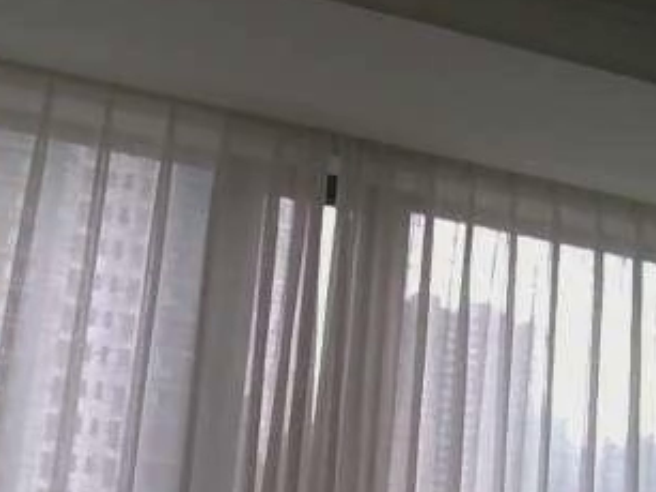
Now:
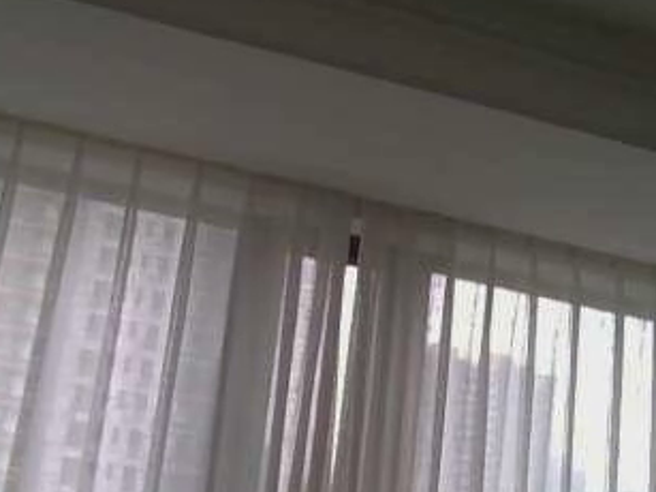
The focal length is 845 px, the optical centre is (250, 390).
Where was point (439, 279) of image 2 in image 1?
[418, 218]
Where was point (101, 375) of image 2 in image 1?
[80, 328]
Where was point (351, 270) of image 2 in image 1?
[329, 211]
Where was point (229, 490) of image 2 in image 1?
[211, 434]
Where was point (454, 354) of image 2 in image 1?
[433, 293]
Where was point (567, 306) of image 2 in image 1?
[546, 244]
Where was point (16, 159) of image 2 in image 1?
out of view
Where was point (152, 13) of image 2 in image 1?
out of view
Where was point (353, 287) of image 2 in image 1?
[332, 228]
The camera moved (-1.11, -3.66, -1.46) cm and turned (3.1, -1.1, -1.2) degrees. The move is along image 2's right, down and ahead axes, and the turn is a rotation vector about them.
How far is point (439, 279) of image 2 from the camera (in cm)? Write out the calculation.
In image 1: (418, 218)
Lens distortion: small
With the camera's turn undone = (418, 218) rotated by (-3.1, 1.1, 1.2) degrees = (436, 268)
Shift in y = 268 - 279 = -11 px
Pixels from centre = 268 - 390 = -122 px
Depth = (focal length * move down - pixels from centre * move ahead) / shift = (845 * (-3.66) - (-122) * (-1.46)) / (-11) = (-3092.7 - 178.12) / (-11) = -3270.82 / (-11) = 297.3 cm
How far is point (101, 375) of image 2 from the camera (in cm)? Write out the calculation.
In image 1: (80, 328)
Lens distortion: small
With the camera's turn undone = (80, 328) rotated by (-3.1, 1.1, 1.2) degrees = (98, 371)
Shift in y = 371 - 375 = -4 px, too small to triangulate
Depth ≈ 259.4 cm
